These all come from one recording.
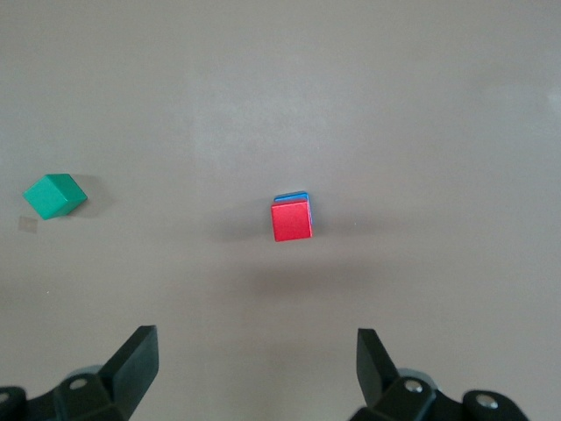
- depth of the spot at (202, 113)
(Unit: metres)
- 0.519 m
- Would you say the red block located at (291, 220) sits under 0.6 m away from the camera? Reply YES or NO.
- YES
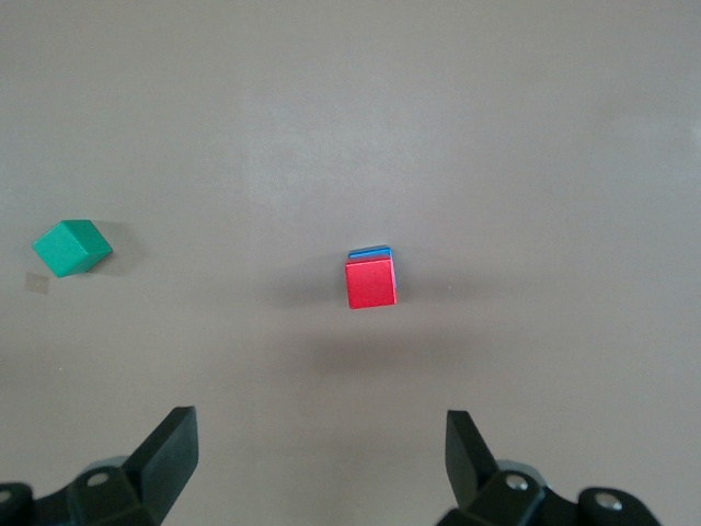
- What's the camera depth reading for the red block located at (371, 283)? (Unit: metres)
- 0.444 m
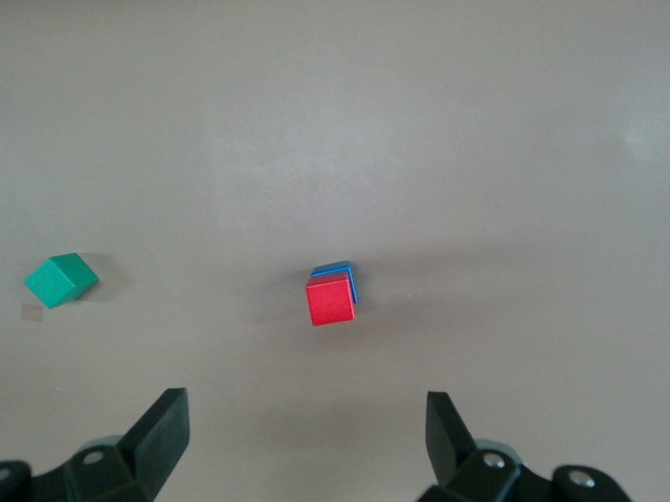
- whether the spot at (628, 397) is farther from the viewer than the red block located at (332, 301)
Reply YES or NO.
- YES
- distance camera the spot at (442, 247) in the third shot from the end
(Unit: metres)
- 0.547 m
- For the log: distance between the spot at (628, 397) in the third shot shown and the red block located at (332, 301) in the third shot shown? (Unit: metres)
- 0.462 m
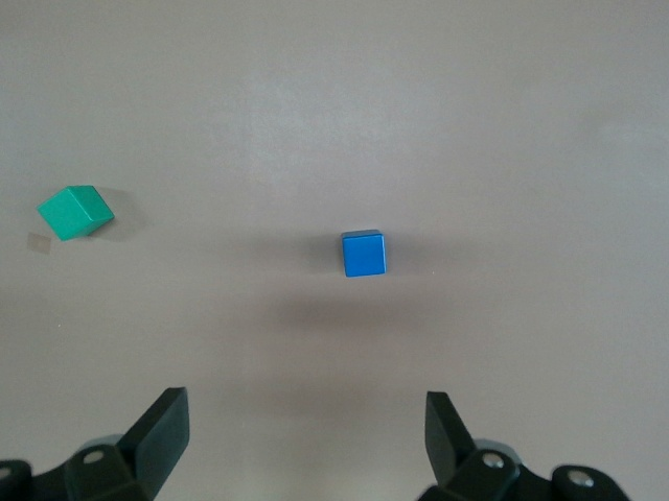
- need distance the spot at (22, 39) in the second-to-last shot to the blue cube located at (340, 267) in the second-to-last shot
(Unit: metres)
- 0.504 m
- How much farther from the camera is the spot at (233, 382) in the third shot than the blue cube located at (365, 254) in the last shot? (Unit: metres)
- 0.085 m
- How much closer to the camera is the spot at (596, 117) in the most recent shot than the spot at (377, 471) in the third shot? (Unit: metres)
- 0.083 m
